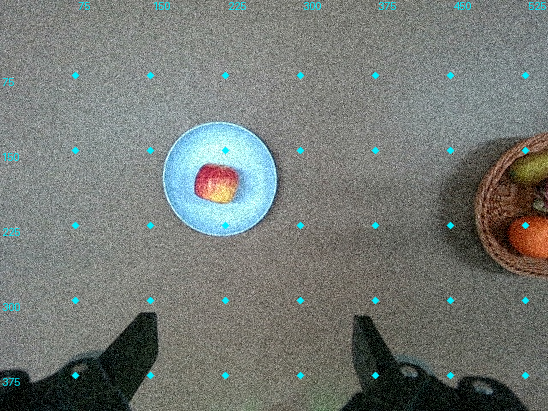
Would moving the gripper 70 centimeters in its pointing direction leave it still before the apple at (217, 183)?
no

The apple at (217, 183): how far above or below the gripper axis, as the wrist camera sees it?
7.0 centimeters up

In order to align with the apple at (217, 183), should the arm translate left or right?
left

